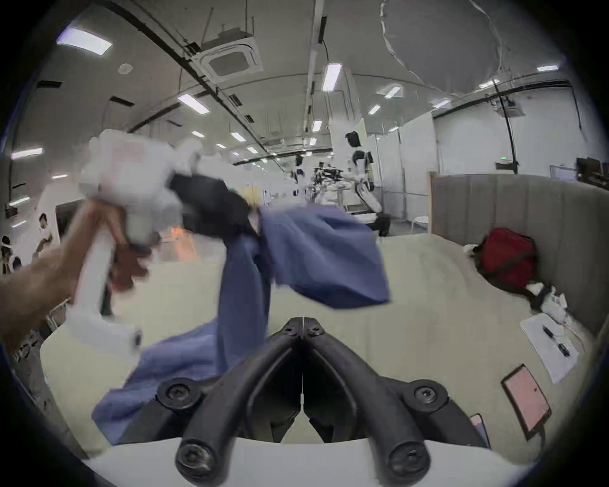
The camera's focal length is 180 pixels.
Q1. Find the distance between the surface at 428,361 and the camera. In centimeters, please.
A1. The surface at 428,361 sits about 22.9 cm away.

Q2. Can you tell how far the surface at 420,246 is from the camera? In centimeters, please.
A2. Somewhere near 75.6 cm.

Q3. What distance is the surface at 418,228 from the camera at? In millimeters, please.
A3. Depth: 2579 mm.

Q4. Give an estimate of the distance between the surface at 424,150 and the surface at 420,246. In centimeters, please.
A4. approx 224.7 cm

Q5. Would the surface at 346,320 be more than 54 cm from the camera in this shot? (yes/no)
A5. no

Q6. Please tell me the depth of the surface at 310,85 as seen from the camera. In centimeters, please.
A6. Approximately 422.5 cm.

